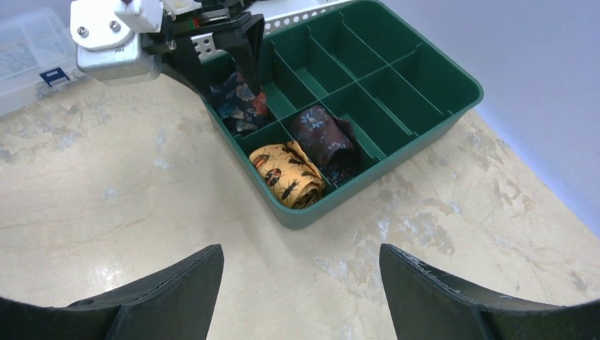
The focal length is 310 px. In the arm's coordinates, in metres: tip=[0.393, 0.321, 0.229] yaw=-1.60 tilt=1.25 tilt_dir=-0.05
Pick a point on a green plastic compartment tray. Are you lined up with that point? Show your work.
Green plastic compartment tray: at (371, 85)
Where the gripper would land if lowered vertically: (288, 304)
Gap right in the image ≈ 0.110 m
Gap up in the image ≈ 0.277 m
Image right, in the arm's axes = (cos(yaw), sin(yaw)) = (cos(-1.60), sin(-1.60)) = (-0.029, -1.000)
Image up, in the arm's axes = (-sin(yaw), cos(yaw)) = (1.000, -0.029)
Move = gap right × image right + gap up × image up = 0.110 × (-0.029, -1.000) + 0.277 × (1.000, -0.029) = (0.274, -0.118) m
Target = tip + move = (0.393, 0.321) + (0.274, -0.118) = (0.667, 0.203) m
Distance to move = √(0.274² + (-0.118)²) = 0.298 m
Lined up (within 0.02 m)? 0.298 ≥ 0.02, so no
